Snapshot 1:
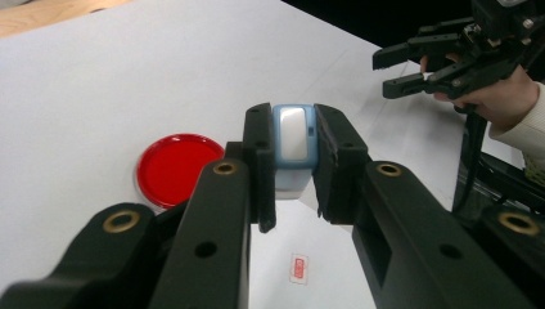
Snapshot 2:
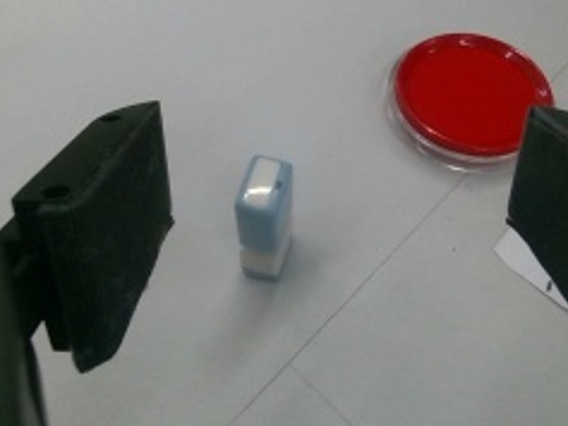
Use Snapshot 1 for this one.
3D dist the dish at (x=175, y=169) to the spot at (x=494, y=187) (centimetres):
85.9
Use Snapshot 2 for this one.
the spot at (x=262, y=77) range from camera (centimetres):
26.9
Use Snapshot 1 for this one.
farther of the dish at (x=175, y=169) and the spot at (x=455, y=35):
spot at (x=455, y=35)
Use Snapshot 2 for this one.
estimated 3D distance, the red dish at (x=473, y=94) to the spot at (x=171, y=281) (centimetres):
16.5
